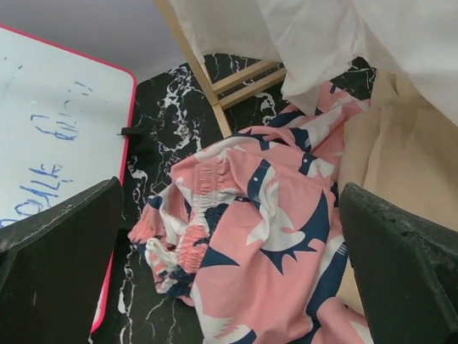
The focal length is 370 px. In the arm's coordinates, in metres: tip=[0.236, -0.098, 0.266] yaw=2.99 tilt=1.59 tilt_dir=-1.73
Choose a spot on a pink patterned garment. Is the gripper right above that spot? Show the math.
Pink patterned garment: at (237, 238)
Where the gripper would land: (319, 331)
Gap right in the picture ≈ -0.061 m
Gap up in the picture ≈ 0.078 m
Picture right, in the arm's axes = (cos(yaw), sin(yaw)) = (cos(2.99), sin(2.99)) = (-0.989, 0.151)
Picture up, in the arm's axes = (-sin(yaw), cos(yaw)) = (-0.151, -0.989)
Move = gap right × picture right + gap up × picture up = -0.061 × (-0.989, 0.151) + 0.078 × (-0.151, -0.989) = (0.049, -0.086) m
New position = tip + move = (0.236, -0.098) + (0.049, -0.086) = (0.285, -0.184) m
Distance to move = √(0.049² + (-0.086)²) = 0.099 m
Lined up (within 0.02 m)? 0.099 ≥ 0.02, so no
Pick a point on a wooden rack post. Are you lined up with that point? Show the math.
Wooden rack post: at (215, 88)
Where the gripper would land: (319, 331)
Gap right in the picture ≈ -0.102 m
Gap up in the picture ≈ 0.331 m
Picture right, in the arm's axes = (cos(yaw), sin(yaw)) = (cos(2.99), sin(2.99)) = (-0.989, 0.151)
Picture up, in the arm's axes = (-sin(yaw), cos(yaw)) = (-0.151, -0.989)
Move = gap right × picture right + gap up × picture up = -0.102 × (-0.989, 0.151) + 0.331 × (-0.151, -0.989) = (0.051, -0.343) m
New position = tip + move = (0.236, -0.098) + (0.051, -0.343) = (0.287, -0.441) m
Distance to move = √(0.051² + (-0.343)²) = 0.347 m
Lined up (within 0.02 m)? 0.347 ≥ 0.02, so no
